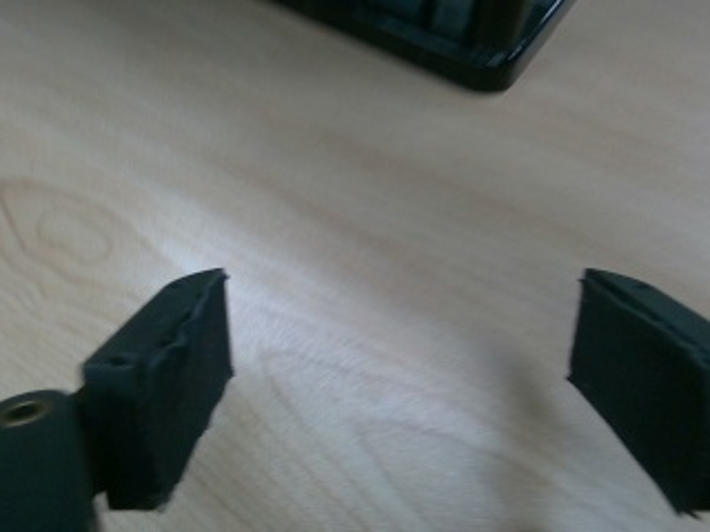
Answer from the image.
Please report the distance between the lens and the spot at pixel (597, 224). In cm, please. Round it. 14 cm
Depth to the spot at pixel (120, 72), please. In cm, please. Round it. 17 cm
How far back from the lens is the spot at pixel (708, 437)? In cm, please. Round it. 6 cm
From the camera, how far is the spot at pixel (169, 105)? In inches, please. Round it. 6 in
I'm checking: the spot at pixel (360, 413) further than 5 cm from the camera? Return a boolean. true
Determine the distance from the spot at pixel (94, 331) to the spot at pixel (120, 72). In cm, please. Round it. 10 cm
